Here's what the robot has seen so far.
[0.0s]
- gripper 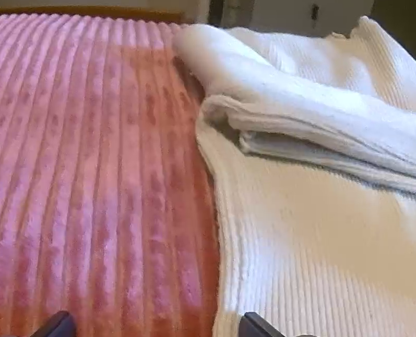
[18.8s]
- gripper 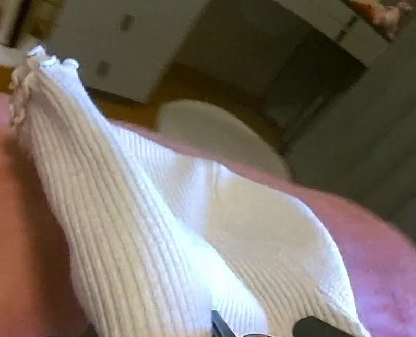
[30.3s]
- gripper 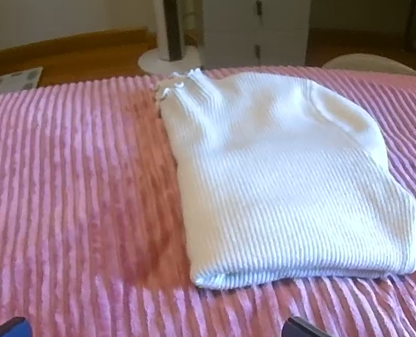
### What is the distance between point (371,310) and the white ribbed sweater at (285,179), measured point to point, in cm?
13.1 cm

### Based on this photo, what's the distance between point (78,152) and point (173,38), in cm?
125.6 cm

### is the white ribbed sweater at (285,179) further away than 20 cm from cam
yes

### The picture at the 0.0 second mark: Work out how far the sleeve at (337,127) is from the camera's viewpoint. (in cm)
22.8 cm

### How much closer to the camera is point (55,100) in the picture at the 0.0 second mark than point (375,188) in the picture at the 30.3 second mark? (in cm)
6.6 cm

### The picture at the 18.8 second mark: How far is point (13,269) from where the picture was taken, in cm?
20.7 cm

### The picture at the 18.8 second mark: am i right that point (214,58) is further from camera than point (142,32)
yes

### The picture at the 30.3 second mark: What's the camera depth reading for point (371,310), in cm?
27.8 cm

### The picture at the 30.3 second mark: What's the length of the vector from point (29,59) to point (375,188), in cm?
186.5 cm

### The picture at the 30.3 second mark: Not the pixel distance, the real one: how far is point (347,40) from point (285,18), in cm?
66.4 cm

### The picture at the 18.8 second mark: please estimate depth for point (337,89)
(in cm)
162.8 cm

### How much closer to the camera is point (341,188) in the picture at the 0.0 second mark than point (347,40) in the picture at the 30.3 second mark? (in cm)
163.1 cm

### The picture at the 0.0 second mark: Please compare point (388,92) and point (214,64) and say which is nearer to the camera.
point (214,64)

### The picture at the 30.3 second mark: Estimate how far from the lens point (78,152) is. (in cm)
42.2 cm

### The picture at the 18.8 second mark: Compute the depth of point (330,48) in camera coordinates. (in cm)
171.8 cm

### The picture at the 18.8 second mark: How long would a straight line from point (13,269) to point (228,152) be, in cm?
134.7 cm

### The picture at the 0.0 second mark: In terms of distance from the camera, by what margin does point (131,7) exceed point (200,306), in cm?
149.4 cm

